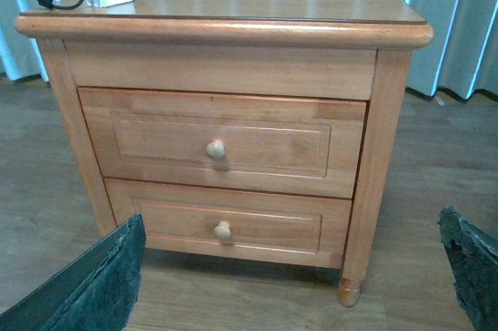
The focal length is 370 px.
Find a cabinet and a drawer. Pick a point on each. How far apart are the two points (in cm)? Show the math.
Cabinet: pixel (367, 192), depth: about 49.1 cm
Drawer: pixel (265, 142), depth: about 47.4 cm
Difference in the image plane: about 15.4 cm
Depth difference = 49.1 - 47.4 = 1.7 cm
Total distance = sqrt(difference in the image plane^2 + depth difference^2) = sqrt(15.4^2 + 1.7^2) = 15.5 cm
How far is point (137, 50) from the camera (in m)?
0.434
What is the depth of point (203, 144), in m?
0.490
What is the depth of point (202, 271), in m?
0.695
